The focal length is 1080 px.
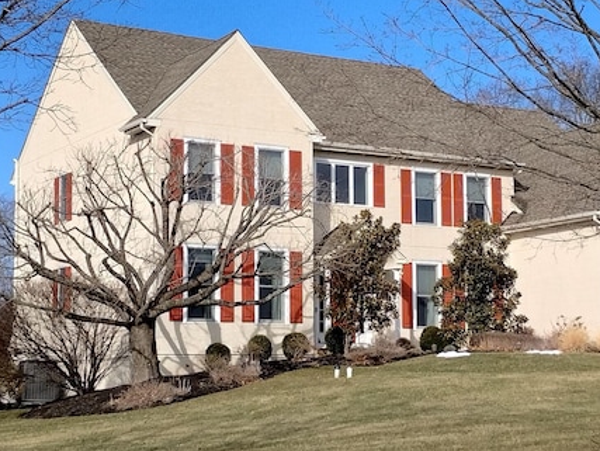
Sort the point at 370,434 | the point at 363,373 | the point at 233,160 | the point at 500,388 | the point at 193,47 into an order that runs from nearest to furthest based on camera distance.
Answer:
the point at 370,434, the point at 500,388, the point at 363,373, the point at 233,160, the point at 193,47

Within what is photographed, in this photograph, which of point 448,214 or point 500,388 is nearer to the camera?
point 500,388

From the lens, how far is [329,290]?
28.2 metres

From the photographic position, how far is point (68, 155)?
30621 mm

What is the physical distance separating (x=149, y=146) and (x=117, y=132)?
7.33 feet

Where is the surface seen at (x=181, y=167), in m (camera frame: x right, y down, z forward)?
(-2.69, -1.32, 24.80)

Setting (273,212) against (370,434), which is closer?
(370,434)

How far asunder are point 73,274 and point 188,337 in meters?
4.09

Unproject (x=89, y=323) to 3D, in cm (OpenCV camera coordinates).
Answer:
(-499, 233, 2586)

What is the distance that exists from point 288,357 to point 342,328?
5.44ft

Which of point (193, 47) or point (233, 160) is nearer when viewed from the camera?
point (233, 160)

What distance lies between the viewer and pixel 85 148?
28.9 metres

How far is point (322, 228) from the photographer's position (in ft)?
96.8

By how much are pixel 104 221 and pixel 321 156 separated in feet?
25.3

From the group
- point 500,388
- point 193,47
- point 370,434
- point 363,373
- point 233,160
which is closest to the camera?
point 370,434

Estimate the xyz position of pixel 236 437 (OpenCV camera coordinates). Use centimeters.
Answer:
(-87, 292, 1490)

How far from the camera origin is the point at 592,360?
905 inches

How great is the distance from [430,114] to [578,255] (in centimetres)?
598

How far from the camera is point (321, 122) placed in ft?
99.6

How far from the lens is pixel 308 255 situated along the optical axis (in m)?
27.9

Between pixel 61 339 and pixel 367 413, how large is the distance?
1105 cm

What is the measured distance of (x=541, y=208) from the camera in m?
31.3

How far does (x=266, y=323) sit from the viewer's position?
2785 cm
